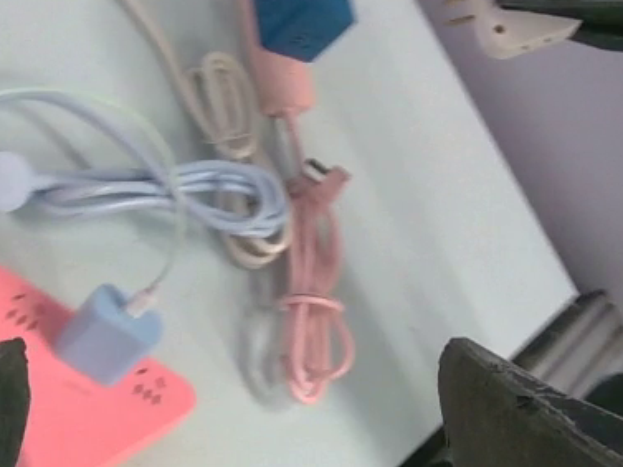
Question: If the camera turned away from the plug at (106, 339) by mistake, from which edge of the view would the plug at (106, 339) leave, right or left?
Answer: Left

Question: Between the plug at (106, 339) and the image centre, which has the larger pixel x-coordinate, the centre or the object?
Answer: The centre

